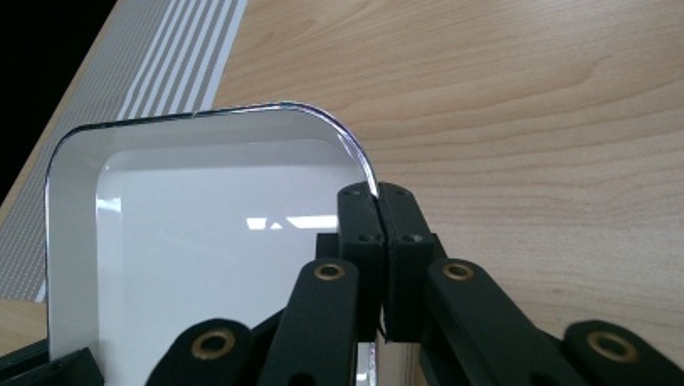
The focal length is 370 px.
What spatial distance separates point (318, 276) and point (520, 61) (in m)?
0.178

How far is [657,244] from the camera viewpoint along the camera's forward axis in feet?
0.435

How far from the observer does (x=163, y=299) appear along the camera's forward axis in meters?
0.170

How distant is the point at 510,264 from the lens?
6.02 inches

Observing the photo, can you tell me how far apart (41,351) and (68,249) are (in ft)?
0.149

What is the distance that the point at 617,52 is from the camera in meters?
0.168

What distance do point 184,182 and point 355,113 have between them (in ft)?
0.363

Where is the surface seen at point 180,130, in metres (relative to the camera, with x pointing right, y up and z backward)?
(-0.072, 0.028, -0.162)

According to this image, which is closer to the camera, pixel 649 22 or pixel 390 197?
pixel 390 197

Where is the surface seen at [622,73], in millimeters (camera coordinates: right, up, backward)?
(127, 54, -164)

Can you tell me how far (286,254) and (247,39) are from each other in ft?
0.823

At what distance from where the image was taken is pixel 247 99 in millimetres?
291

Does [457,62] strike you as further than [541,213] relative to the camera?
Yes

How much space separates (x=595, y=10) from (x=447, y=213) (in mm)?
129

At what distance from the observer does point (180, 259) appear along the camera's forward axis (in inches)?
6.71

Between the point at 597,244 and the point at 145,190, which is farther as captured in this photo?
the point at 145,190

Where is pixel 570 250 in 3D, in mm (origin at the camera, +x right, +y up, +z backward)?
(91, -23, -145)

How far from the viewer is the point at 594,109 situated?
163mm

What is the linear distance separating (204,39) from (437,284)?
38.5 cm

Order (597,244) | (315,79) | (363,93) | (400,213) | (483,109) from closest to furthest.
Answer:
(400,213) → (597,244) → (483,109) → (363,93) → (315,79)

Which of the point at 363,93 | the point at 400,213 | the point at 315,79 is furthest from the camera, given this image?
the point at 315,79

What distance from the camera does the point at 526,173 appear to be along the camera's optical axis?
0.165 m

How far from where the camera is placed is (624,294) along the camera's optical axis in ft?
0.430
